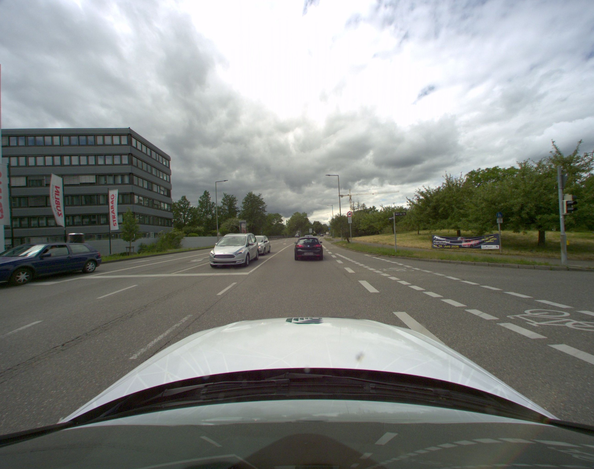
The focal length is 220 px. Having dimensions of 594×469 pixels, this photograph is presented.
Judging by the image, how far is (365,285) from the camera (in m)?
6.42

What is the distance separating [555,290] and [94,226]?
171 feet

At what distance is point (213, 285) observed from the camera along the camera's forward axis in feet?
22.8

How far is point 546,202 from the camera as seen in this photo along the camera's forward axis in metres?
13.2

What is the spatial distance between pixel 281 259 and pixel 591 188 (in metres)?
17.2

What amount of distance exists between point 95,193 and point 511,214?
5376 centimetres

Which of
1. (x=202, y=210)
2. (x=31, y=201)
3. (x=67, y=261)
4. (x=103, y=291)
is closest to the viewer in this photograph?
(x=103, y=291)

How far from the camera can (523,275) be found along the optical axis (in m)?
7.94

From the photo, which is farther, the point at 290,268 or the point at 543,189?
the point at 543,189

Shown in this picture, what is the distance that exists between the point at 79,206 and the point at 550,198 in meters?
57.0

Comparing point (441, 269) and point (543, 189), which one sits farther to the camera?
point (543, 189)

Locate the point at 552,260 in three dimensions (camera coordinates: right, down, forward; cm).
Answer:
(1296, 140, 1148)

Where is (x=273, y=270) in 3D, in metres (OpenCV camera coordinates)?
(-1.21, 1.60, 9.59)

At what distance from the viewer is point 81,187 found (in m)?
37.2

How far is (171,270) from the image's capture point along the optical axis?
34.5 ft

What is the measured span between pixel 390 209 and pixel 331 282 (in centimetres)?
3417

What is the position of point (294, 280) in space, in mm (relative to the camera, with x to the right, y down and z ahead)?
(-225, 1577, 7504)

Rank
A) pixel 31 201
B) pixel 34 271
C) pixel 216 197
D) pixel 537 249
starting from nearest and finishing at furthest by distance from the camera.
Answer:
pixel 34 271 → pixel 537 249 → pixel 216 197 → pixel 31 201

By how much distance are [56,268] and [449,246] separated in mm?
21859

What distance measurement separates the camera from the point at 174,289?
258 inches

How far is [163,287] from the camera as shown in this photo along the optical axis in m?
6.80

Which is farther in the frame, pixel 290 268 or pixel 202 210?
pixel 202 210

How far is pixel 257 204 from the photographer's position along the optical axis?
67753 millimetres
